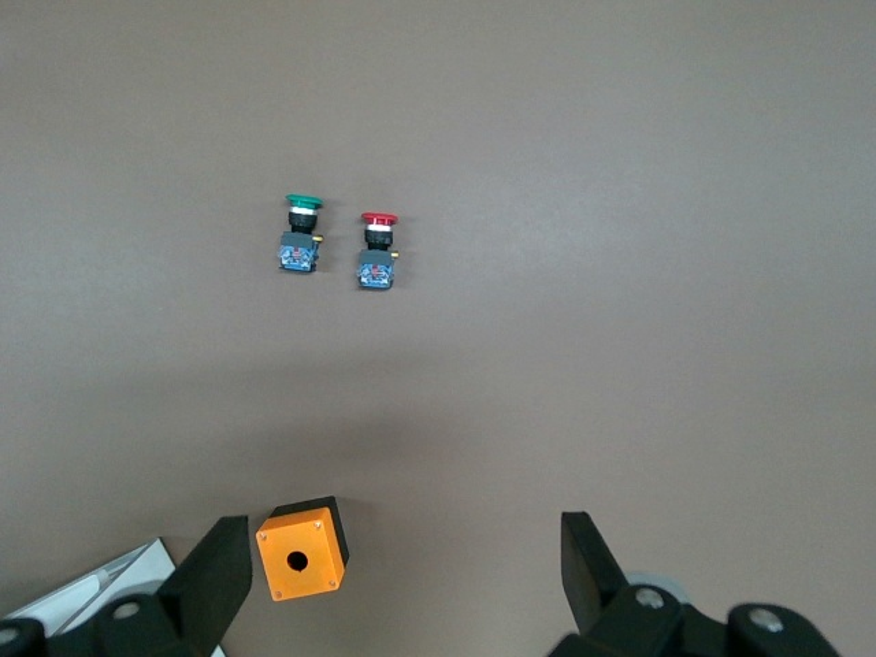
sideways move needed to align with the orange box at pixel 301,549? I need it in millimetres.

It comes to 131 millimetres to the left.

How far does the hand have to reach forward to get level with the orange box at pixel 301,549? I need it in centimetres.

Around 36.3 centimetres forward.

